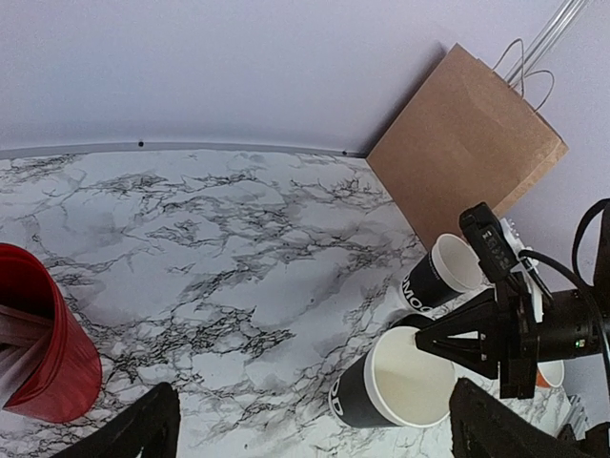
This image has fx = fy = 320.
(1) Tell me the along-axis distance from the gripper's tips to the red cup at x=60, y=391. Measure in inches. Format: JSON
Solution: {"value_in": 1.3}
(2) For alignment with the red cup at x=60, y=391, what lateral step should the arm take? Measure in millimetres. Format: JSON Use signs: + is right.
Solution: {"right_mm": -170}
